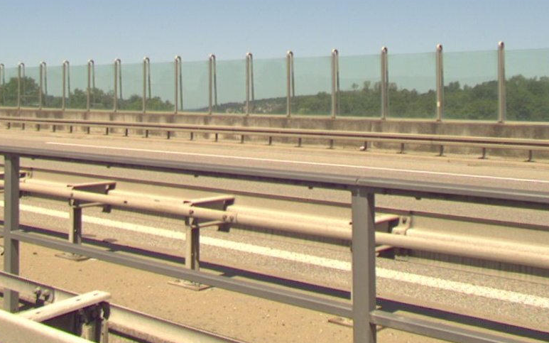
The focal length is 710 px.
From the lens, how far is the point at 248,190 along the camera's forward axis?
12800 mm

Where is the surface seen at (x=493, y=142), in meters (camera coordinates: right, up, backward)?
(6.46, 0.91, -22.12)

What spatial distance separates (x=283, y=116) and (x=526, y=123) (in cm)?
893

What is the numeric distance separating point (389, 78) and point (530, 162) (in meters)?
5.62

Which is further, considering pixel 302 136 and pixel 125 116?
pixel 125 116

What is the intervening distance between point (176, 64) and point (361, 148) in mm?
9680

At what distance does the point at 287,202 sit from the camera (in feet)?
36.9

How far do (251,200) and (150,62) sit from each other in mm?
22194

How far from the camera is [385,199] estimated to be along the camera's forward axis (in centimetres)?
1220

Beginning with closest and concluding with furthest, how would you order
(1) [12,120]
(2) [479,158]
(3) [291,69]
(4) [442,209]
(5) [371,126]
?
1. (4) [442,209]
2. (2) [479,158]
3. (5) [371,126]
4. (3) [291,69]
5. (1) [12,120]

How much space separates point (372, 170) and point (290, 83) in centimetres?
948

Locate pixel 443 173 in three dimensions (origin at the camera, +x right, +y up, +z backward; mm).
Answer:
(4185, -4, -18599)

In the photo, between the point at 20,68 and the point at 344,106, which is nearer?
the point at 344,106

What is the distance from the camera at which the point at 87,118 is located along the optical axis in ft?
113

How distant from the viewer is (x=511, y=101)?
23.2 m

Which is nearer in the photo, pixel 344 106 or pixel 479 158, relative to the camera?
pixel 479 158

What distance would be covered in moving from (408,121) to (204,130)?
8.14m

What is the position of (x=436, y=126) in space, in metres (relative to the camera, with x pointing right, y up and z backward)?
(5.30, 1.48, -24.32)

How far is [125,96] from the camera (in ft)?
109

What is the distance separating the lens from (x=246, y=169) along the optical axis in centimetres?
1773

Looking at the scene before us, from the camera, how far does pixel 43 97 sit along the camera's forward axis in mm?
36684

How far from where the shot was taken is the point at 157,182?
13.7 meters

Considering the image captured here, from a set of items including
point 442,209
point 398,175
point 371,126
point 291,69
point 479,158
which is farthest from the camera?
point 291,69
